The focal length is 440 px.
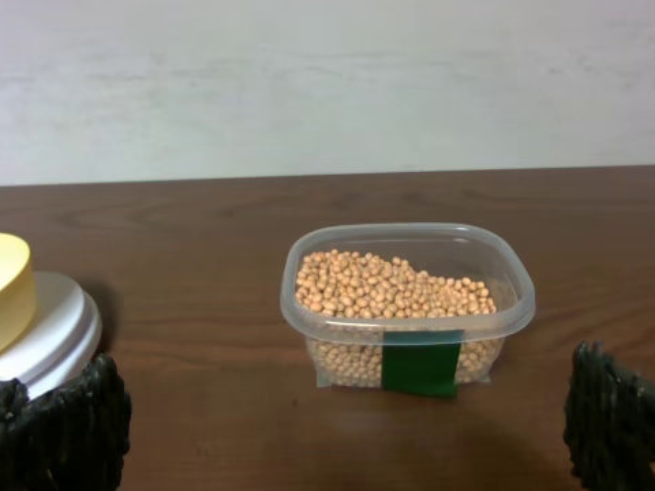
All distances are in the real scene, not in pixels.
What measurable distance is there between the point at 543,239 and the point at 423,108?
0.222 meters

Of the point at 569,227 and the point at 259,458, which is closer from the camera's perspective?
the point at 259,458

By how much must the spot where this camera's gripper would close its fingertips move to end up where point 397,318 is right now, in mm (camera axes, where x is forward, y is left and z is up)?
(156, -38, -7)

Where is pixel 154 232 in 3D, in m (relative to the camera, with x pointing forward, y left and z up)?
(0.502, 0.194, 0.015)

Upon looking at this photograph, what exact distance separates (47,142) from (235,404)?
0.485m

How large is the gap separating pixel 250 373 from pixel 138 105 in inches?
15.80

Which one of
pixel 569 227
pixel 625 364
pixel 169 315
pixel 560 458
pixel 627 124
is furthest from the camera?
pixel 627 124

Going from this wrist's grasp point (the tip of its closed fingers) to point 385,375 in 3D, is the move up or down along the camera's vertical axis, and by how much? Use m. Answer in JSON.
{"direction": "down", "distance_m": 0.047}

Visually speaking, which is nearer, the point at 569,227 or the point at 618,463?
the point at 618,463

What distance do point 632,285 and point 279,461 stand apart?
33.2 centimetres

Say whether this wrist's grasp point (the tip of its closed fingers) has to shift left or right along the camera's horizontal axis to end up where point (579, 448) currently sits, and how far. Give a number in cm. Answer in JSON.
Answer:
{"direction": "right", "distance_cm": 4.7}

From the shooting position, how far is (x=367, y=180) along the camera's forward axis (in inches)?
23.27

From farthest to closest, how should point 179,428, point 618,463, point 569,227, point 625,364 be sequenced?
point 569,227 → point 625,364 → point 179,428 → point 618,463

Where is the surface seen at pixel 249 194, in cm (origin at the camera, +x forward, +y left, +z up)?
(57.2, 10.0, 6.6)

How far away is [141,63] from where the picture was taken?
1.738 ft

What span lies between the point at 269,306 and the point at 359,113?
0.297 metres

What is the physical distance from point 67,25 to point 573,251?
60.3cm

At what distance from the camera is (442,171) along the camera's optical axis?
60.5cm

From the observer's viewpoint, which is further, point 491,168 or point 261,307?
point 491,168

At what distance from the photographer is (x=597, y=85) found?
1.767 feet

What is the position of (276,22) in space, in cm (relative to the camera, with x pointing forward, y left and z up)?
(50.3, 5.8, 25.5)

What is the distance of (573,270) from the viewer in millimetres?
401

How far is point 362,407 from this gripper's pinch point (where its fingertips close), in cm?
20.7

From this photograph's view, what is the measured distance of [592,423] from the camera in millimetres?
79

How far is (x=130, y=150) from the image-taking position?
1.938ft

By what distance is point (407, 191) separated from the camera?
1.829 ft

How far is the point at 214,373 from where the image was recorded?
12.60 inches
